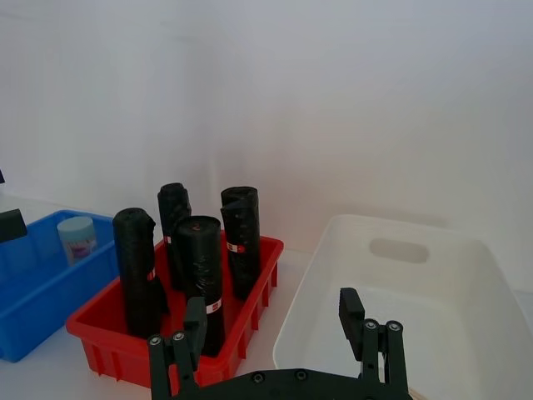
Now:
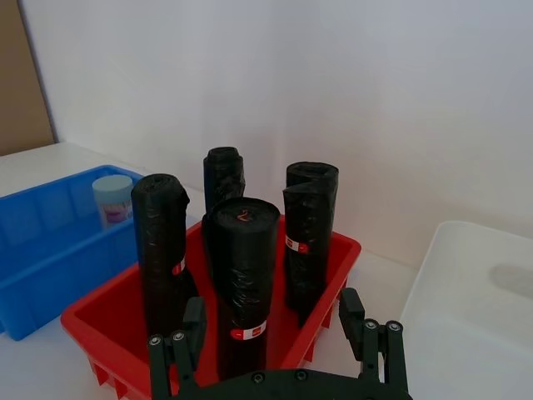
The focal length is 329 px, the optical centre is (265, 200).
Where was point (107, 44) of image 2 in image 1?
[48, 104]
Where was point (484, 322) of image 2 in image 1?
[372, 282]
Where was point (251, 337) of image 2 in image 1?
[211, 311]
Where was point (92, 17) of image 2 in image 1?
[30, 81]
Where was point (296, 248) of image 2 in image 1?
[236, 250]
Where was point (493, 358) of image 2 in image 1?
[378, 303]
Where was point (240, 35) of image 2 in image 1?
[170, 94]
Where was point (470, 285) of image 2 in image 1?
[359, 257]
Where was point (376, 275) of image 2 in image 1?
[300, 265]
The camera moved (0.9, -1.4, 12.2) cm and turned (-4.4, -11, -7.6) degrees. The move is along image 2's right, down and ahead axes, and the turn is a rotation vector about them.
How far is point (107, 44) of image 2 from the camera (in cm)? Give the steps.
Match in image 1: (48, 104)
Lens distortion: small
With the camera's turn undone = (48, 104) rotated by (4.4, 11, 7.6) degrees = (139, 64)
Parallax in x = 139 - 107 = 32 px
Pixels from centre = 139 - 265 = -126 px
Depth = (focal length * move right - pixels from centre * move ahead) / parallax = (329 * 0.9 - (-126) * 12.2) / 32 = (296.1 - (-1537.2)) / 32 = 1833.3 / 32 = 57.3 cm
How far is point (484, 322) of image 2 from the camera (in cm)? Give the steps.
Match in image 1: (372, 282)
Lens distortion: small
With the camera's turn undone = (372, 282) rotated by (4.4, 11, 7.6) degrees = (433, 280)
Parallax in x = 433 - 484 = -51 px
Pixels from centre = 433 - 265 = 168 px
Depth = (focal length * move right - pixels from centre * move ahead) / parallax = (329 * 0.9 - 168 * 12.2) / (-51) = (296.1 - 2049.6) / (-51) = -1753.5 / (-51) = 34.4 cm
